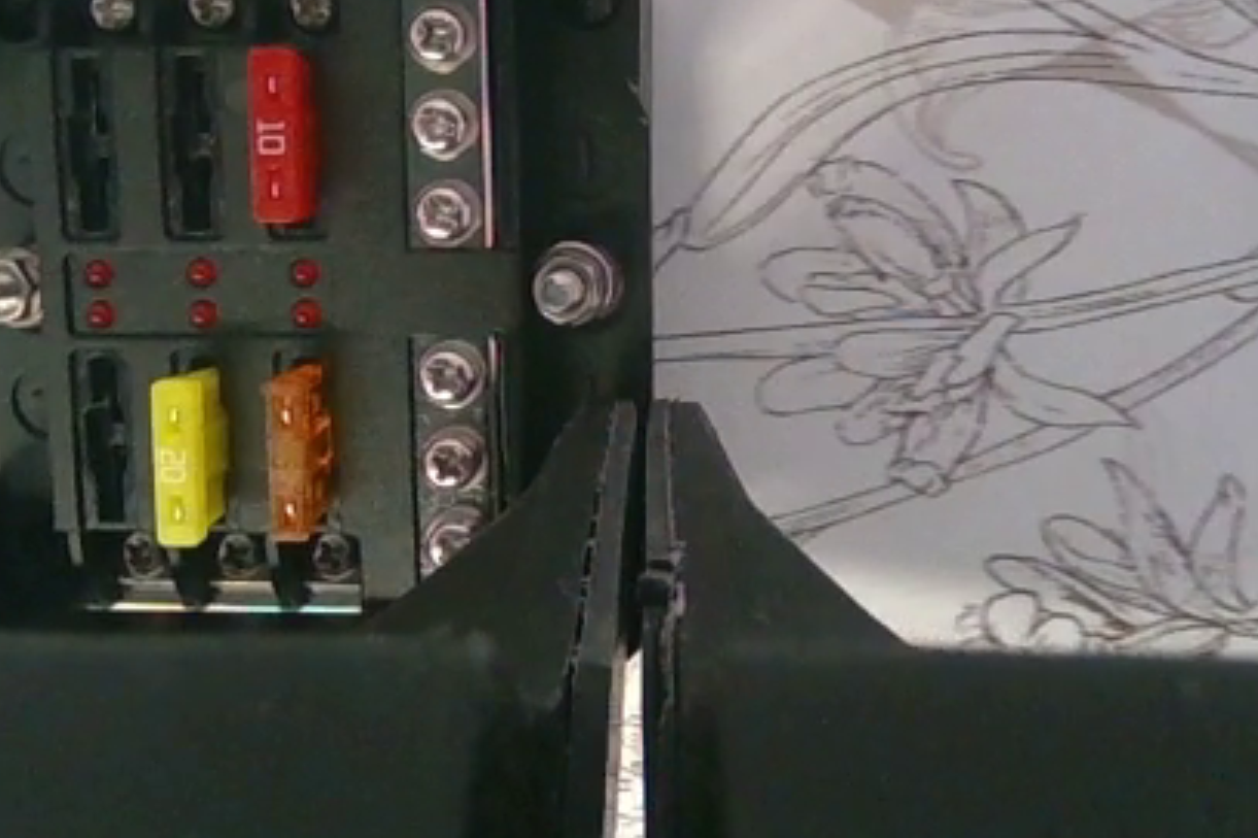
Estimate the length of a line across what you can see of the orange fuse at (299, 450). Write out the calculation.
Actual size ≈ 2.1 cm
Endpoints: (299, 366), (299, 539)
Size in pixels = 539 - 366 = 173 px
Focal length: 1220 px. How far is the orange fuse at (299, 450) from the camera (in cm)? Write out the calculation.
Depth = focal length * actual size / size in pixels = 1220 * 2.1 / 173 = 14.8 cm
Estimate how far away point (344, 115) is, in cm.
14.9
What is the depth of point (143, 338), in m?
0.155
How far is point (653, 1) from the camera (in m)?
0.162
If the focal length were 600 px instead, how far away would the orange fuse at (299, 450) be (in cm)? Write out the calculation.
Depth = focal length * actual size / size in pixels = 600 * 2.1 / 173 = 7.3 cm
